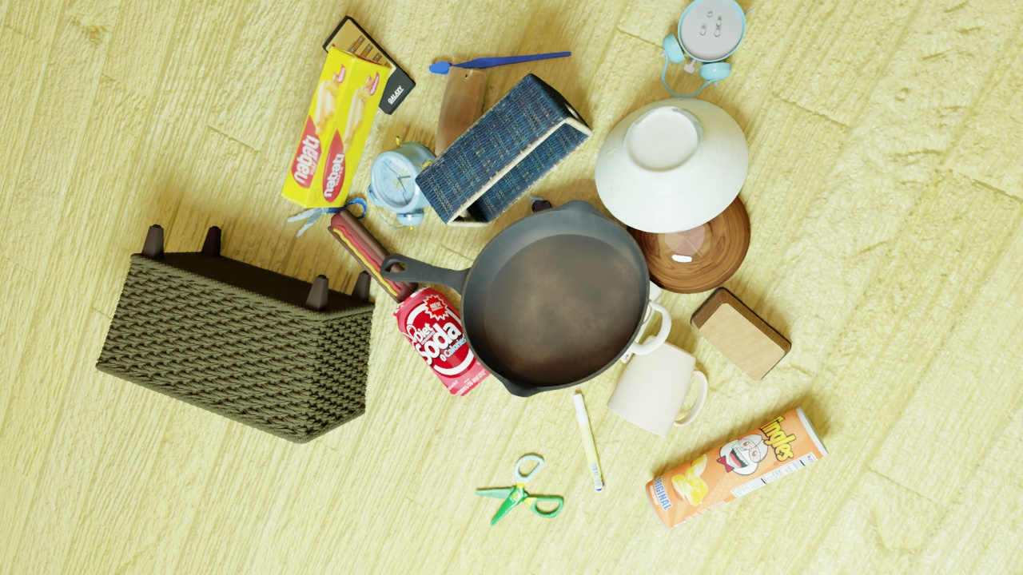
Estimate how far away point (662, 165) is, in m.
0.801
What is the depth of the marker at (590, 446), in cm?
96.0
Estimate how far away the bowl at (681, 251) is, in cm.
86.5
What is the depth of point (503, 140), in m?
0.841
